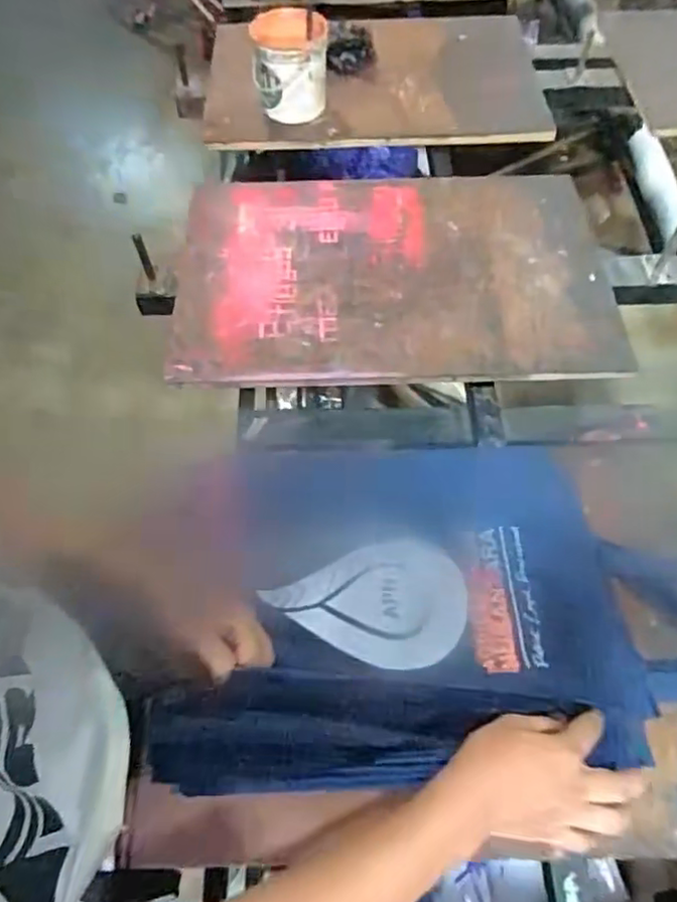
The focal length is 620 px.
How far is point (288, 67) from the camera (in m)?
0.970
